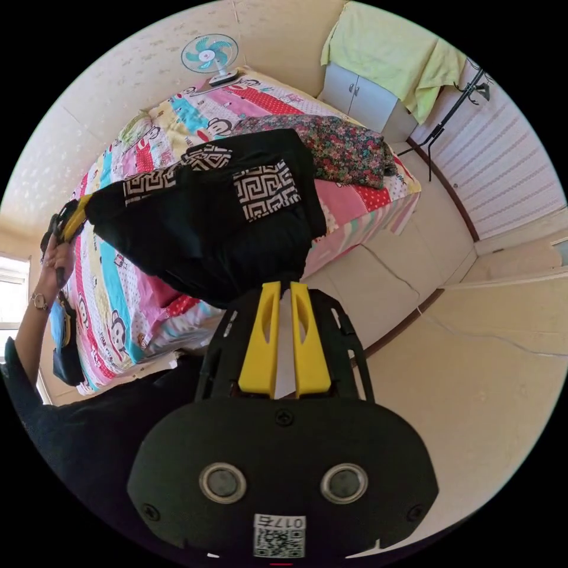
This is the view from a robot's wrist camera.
Is the surface at (x=354, y=183) further away from the camera than the surface at (x=285, y=427)?
A: Yes
B: No
Answer:
A
Is the surface at (x=359, y=201) further away from the camera than the surface at (x=216, y=356)?
A: Yes
B: No
Answer:
A
Is the surface at (x=302, y=229) further away from the camera than the surface at (x=303, y=355)?
A: No
B: Yes
Answer:
B
camera to the surface at (x=201, y=416) distance pls
A: 4.2 centimetres
B: 10.7 centimetres
C: 6.7 centimetres
D: 17.0 centimetres
Answer:
A
The surface at (x=354, y=183) and the surface at (x=303, y=355): distance?
A: 17.4 centimetres
B: 29.0 centimetres
C: 48.1 centimetres
D: 79.9 centimetres
Answer:
C
Next, the distance between the surface at (x=359, y=201) and the surface at (x=285, y=427).
A: 48.9 centimetres
B: 34.7 centimetres
Answer:
A
